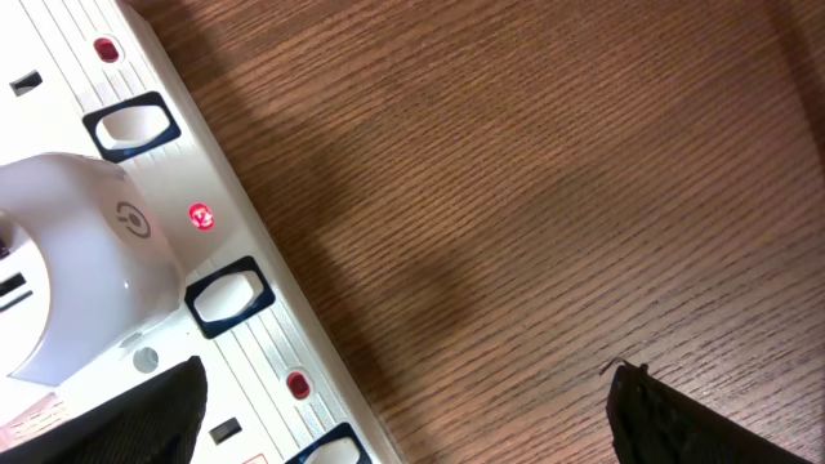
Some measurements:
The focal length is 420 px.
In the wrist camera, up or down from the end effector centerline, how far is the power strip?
6.7 cm up

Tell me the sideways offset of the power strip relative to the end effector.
9.0 cm left

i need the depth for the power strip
~11.5 cm

